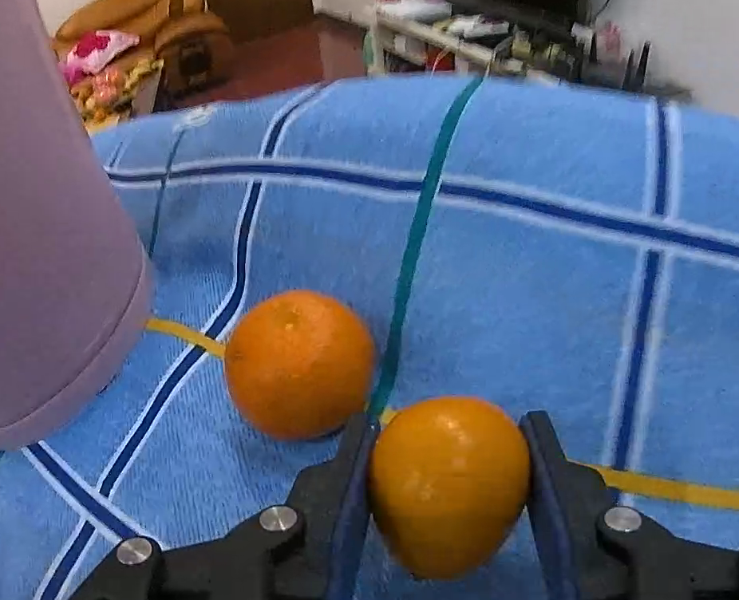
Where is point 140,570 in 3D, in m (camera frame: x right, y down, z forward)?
(-0.037, 0.041, 0.062)

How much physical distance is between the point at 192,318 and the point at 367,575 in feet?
0.419

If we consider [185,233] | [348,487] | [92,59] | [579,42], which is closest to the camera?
[348,487]

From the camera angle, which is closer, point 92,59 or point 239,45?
point 92,59

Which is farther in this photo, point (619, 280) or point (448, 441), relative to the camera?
point (619, 280)

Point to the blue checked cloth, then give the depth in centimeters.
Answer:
(720, 325), 12.5 centimeters

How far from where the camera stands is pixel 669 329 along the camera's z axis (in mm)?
131

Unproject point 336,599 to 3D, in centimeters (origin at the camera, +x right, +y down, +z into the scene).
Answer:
(-0.7, 4.5, 6.4)

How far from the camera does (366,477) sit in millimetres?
97

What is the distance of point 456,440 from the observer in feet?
0.307

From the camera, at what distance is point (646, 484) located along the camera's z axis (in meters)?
0.118

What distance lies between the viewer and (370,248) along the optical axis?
17.1 centimetres

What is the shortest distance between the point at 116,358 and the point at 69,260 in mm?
47

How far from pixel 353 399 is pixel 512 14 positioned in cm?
173.1

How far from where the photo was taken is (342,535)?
0.246ft

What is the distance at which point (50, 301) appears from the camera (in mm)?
159

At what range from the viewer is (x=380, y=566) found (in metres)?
0.120

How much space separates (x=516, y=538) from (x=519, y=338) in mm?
61
